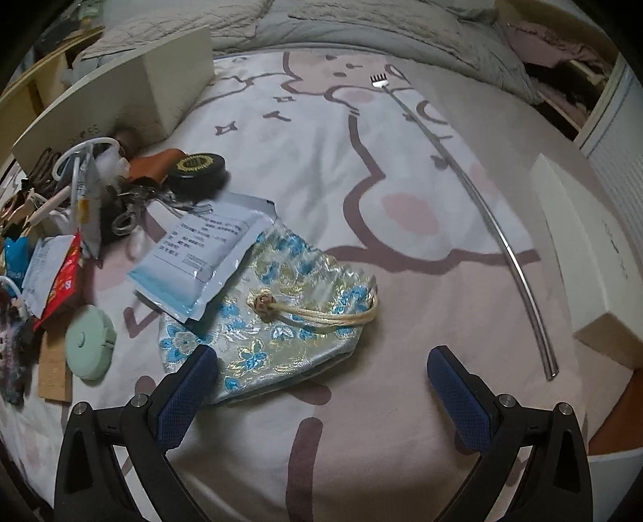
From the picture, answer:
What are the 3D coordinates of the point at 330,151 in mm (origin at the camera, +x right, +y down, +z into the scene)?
(7, -113, 206)

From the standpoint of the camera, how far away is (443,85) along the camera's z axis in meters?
0.419

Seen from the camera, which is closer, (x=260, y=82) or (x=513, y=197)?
(x=513, y=197)

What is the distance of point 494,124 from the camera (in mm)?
348

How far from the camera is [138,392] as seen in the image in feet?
0.316

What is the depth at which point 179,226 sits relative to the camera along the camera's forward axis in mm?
149

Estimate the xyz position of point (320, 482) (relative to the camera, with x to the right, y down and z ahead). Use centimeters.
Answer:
(-0.1, 9.6, 8.6)

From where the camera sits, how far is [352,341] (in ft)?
0.363

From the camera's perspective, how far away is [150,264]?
0.417 ft

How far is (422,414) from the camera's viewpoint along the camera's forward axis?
105 millimetres

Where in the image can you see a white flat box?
[590,261]

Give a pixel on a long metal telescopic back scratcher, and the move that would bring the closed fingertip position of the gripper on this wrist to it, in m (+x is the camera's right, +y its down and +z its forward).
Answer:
[482,209], offset (0.139, -0.096, 0.053)

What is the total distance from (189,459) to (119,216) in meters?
0.168

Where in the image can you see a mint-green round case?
[90,347]

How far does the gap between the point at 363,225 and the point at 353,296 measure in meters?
0.063

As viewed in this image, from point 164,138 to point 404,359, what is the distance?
31.5cm

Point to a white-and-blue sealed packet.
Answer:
(201, 257)

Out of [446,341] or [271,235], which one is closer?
[446,341]

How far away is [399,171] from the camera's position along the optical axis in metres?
0.200

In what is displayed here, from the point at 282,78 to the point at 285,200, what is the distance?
12.25 inches
